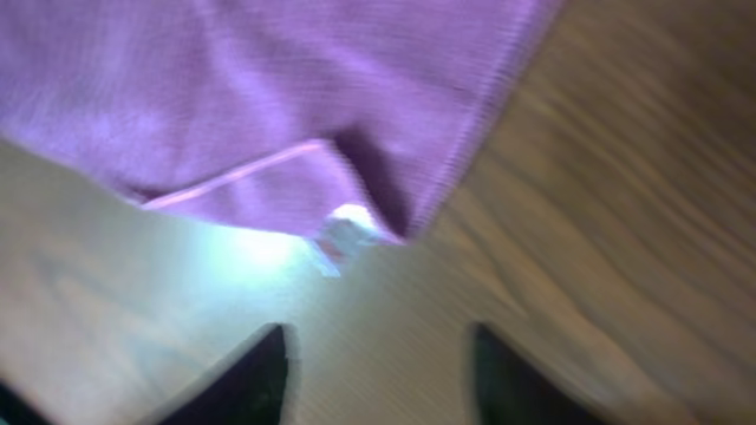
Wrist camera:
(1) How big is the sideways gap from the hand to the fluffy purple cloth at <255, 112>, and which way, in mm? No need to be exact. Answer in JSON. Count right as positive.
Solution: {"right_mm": -63}
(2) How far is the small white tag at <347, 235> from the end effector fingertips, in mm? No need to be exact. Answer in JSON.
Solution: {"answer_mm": 115}
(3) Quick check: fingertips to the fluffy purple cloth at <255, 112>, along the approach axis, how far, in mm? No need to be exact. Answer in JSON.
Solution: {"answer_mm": 131}
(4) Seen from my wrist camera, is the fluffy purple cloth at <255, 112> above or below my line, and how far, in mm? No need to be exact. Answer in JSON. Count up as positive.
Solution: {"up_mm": 35}
